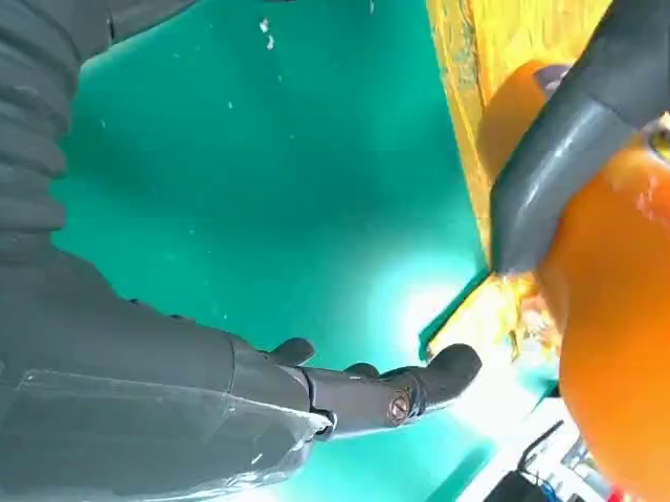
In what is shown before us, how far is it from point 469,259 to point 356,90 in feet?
0.734

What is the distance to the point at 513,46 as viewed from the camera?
318 mm

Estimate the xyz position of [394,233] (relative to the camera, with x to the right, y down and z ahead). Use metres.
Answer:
(0.046, -0.013, 0.348)

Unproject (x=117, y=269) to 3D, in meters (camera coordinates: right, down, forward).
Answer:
(-0.108, 0.009, 0.235)

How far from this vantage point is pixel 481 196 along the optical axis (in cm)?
38.8

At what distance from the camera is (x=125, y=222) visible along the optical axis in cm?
22.7

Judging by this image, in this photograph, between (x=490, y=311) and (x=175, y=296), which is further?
(x=490, y=311)

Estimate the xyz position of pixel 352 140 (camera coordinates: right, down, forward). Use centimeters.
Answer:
(1.1, -6.9, 28.5)

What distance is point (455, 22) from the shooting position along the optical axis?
0.285m

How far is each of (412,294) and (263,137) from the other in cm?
20.9

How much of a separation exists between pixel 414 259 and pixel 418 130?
0.112 metres

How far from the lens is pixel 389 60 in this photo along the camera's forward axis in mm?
274

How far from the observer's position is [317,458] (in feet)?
1.386

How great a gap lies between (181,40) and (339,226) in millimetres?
149

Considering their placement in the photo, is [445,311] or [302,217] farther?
[445,311]

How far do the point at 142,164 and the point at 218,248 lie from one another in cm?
6.3

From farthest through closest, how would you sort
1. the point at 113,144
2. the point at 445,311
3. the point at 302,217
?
the point at 445,311, the point at 302,217, the point at 113,144

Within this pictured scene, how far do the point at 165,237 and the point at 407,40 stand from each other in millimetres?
183

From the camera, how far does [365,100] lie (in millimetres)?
278

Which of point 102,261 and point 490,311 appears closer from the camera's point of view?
point 102,261

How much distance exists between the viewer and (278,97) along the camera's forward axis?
245 mm

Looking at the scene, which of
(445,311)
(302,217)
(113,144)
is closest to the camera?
(113,144)

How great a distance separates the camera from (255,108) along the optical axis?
0.239m
